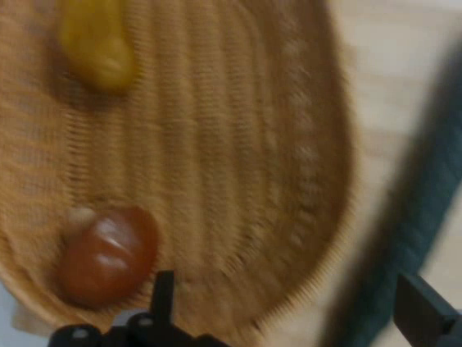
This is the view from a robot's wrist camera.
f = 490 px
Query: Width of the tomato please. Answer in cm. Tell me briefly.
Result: Close to 5.9 cm.
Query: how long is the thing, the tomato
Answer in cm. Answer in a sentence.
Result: I'd say 8.3 cm.
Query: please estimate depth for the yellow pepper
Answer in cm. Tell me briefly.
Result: Close to 37.1 cm.
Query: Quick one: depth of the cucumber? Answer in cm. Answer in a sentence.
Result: The cucumber sits about 36.6 cm away.
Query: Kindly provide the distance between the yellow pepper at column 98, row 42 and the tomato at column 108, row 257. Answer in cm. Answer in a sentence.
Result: They're about 16.0 cm apart.
